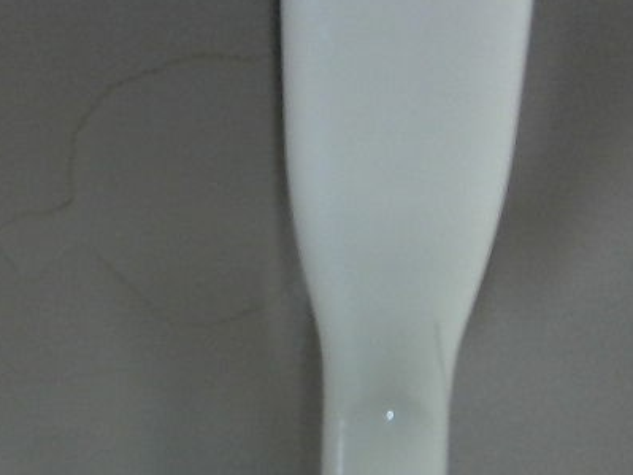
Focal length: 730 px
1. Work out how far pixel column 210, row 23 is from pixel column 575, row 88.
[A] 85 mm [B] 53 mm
[A]
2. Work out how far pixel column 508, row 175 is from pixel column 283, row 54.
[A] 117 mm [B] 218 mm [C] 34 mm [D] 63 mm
[D]
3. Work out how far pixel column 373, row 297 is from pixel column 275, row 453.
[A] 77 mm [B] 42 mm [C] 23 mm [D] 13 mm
[A]
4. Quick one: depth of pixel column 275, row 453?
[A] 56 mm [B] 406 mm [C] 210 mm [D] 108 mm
[C]
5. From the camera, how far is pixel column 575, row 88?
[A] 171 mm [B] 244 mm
[A]
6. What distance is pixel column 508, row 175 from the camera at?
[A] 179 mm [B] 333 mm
[A]
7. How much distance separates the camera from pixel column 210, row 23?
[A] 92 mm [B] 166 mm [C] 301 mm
[B]
